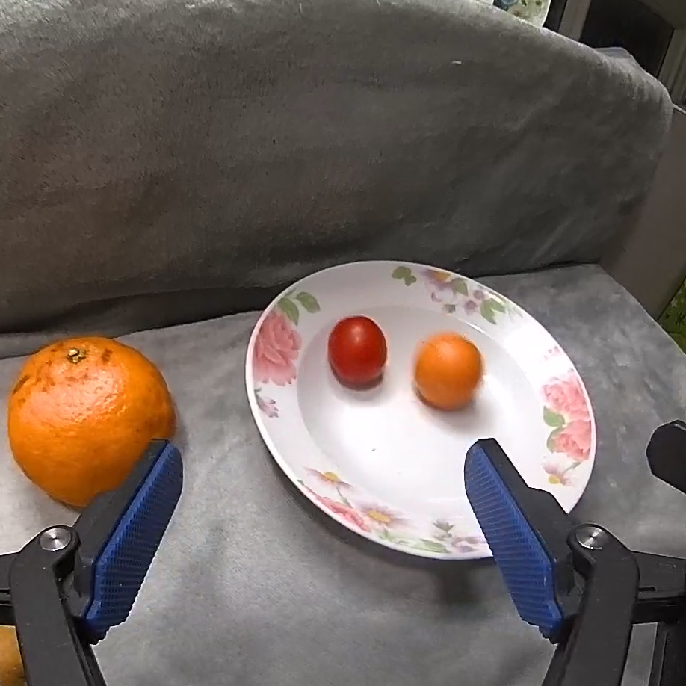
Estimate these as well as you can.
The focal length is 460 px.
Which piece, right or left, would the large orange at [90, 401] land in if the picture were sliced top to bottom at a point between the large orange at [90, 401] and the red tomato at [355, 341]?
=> left
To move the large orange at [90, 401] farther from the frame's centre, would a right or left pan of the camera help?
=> right
